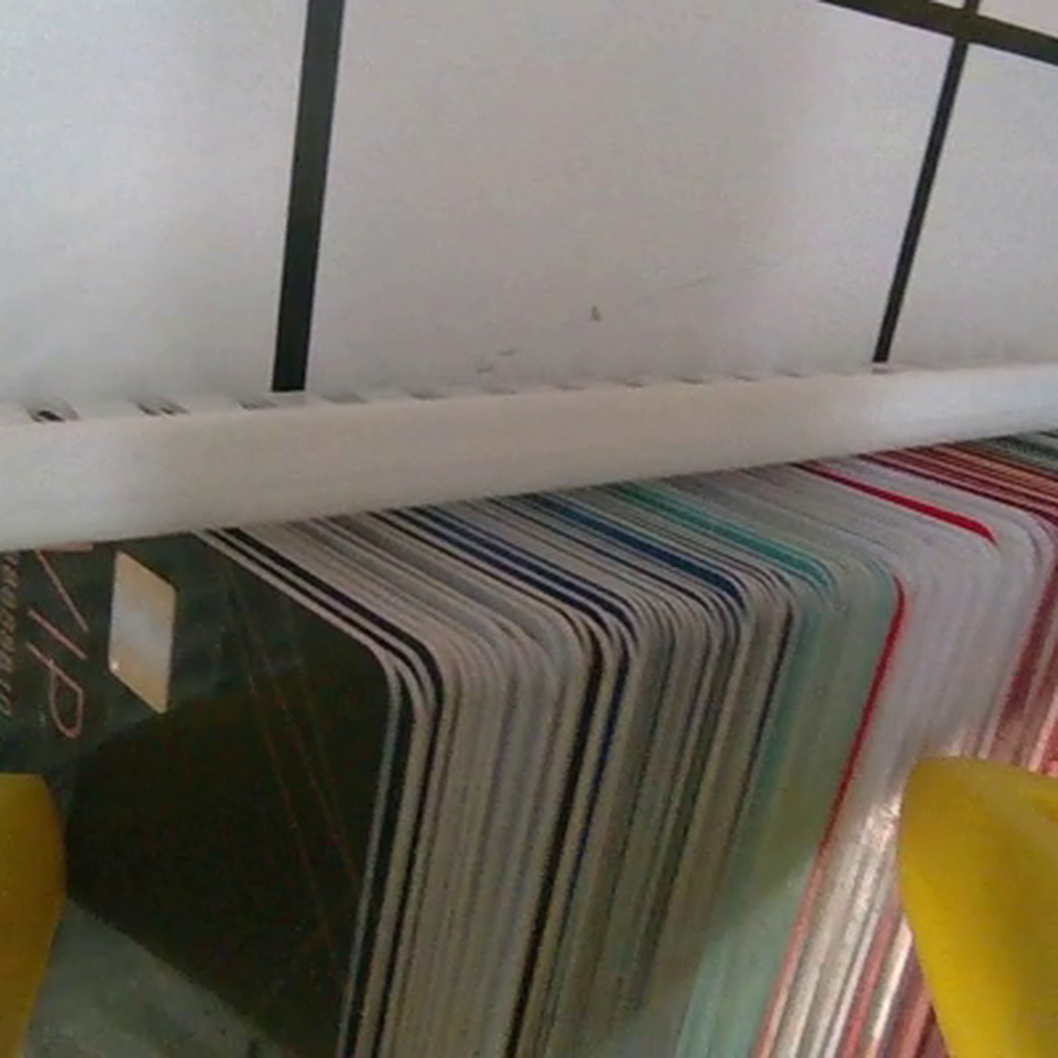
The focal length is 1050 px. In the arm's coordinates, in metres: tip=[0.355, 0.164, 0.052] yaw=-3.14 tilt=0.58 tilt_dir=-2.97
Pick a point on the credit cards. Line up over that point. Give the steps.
Credit cards: at (714, 688)
Where the gripper would land: (470, 819)
Gap right in the image ≈ 0.010 m
Gap up in the image ≈ 0.020 m
Image right, in the arm's axes = (cos(yaw), sin(yaw)) = (cos(-3.14), sin(-3.14)) = (-1.000, -0.002)
Image up, in the arm's axes = (-sin(yaw), cos(yaw)) = (0.002, -1.000)
Move = gap right * image right + gap up * image up = 0.010 * (-1.000, -0.002) + 0.020 * (0.002, -1.000) = (-0.010, -0.020) m
Target = tip + move = (0.355, 0.164) + (-0.010, -0.020) = (0.345, 0.144) m
Distance to move = sqrt((-0.010)^2 + (-0.020)^2) = 0.022 m
Lined up already (within 0.02 m)? 0.022 >= 0.02, so no
